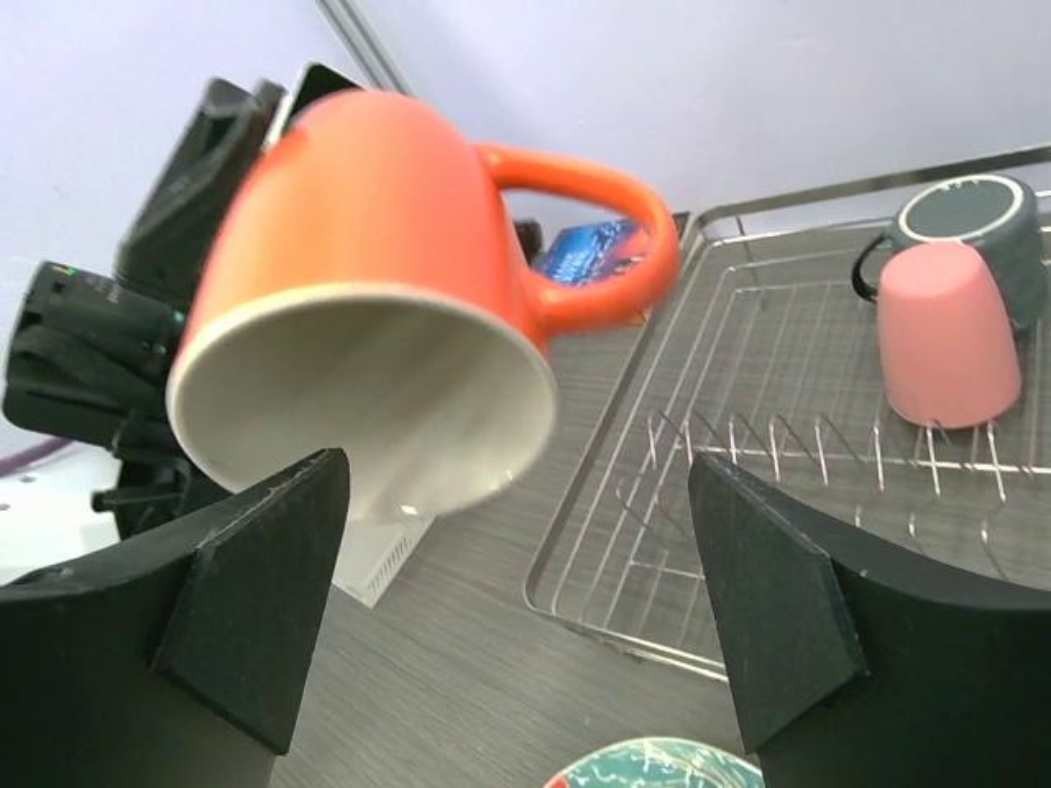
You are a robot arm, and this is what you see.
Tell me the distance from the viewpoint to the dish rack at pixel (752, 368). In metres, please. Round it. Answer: ~0.58 m.
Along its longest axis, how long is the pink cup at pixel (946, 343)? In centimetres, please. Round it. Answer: ~12 cm.
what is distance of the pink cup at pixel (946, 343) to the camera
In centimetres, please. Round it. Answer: ~38 cm.
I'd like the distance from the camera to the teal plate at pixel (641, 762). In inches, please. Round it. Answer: ~15 in.
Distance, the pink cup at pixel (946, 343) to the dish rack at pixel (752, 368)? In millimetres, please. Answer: ~207 mm.
